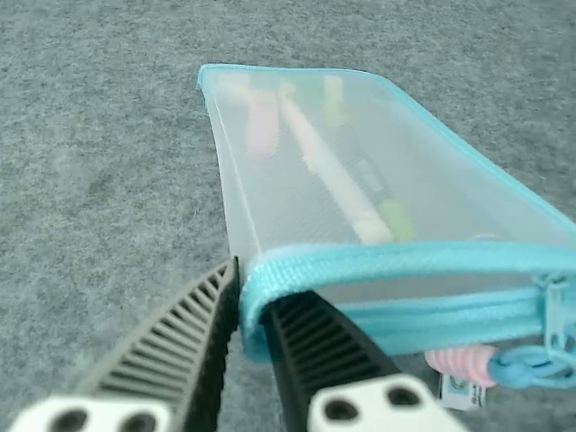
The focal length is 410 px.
From the camera's viewpoint, the closer of pixel (27, 55) and pixel (14, 337) is pixel (14, 337).
Of pixel (68, 238) and pixel (114, 136), the one farther from the camera is pixel (114, 136).
When pixel (306, 384) and pixel (232, 393) are compared by camera distance, the farther is pixel (232, 393).
